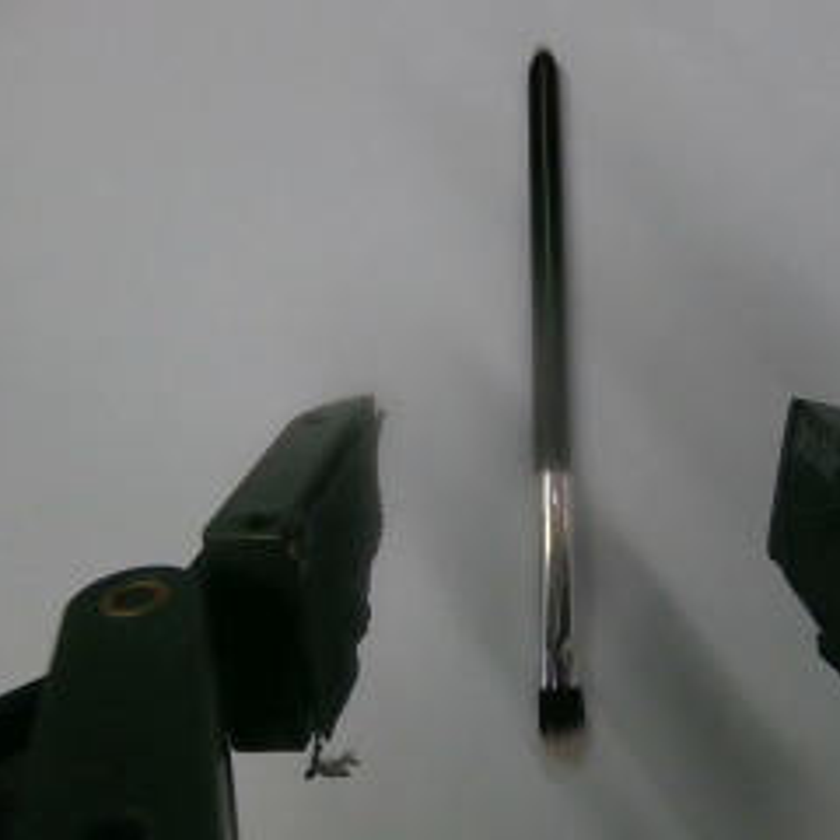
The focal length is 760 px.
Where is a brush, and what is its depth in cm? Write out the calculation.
Pixel: (551, 348)
Endpoints: (544, 50), (562, 736)
Size in the image = √((562 - 544)² + (736 - 50)²) = 686 px
Real size ≈ 15.2 cm
Distance = focal length · real size / size in the image = 760 · 15.2 / 686 = 16.8 cm
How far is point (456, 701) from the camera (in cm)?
14.7
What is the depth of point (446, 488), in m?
0.16
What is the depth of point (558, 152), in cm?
17.6
